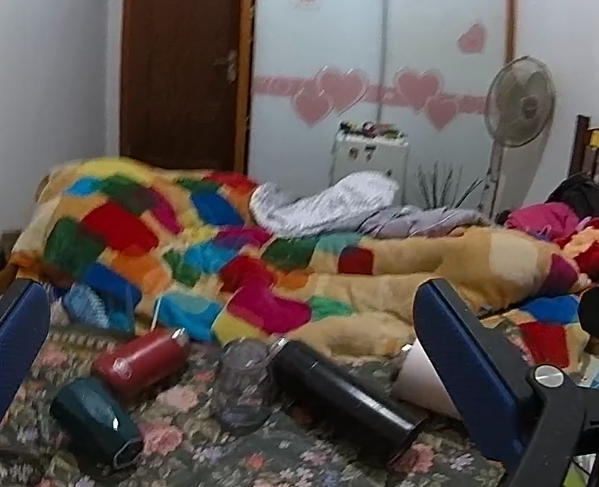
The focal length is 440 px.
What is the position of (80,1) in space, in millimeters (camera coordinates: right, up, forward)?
(-1280, 1403, 2048)

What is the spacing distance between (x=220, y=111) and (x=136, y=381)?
261.3 cm

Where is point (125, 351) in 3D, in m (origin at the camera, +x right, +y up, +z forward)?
(-0.196, -0.134, 0.474)

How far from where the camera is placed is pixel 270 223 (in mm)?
1211

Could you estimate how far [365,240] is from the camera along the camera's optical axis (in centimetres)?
103.2

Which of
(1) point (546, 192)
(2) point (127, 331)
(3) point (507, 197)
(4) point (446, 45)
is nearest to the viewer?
(2) point (127, 331)

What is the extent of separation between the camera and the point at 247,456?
16.84 inches

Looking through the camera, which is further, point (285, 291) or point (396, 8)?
point (396, 8)

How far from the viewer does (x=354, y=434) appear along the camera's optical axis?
0.439 metres

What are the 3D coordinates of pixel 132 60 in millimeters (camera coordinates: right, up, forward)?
(-1148, 1249, 2666)

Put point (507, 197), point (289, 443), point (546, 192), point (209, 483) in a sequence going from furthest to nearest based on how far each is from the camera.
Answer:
point (507, 197), point (546, 192), point (289, 443), point (209, 483)

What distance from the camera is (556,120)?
71.93 inches

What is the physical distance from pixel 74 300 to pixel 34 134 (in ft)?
5.044

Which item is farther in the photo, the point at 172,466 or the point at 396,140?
the point at 396,140

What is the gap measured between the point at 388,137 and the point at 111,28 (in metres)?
2.055

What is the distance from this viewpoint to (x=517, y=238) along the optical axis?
2.963 ft

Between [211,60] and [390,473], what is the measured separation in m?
2.786

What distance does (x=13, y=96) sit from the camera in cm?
157.0

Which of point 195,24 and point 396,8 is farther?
point 195,24

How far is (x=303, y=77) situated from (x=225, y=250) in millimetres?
1495

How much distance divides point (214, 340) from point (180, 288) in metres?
0.186

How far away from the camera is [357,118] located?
2.296m

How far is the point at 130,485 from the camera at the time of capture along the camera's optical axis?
369 millimetres
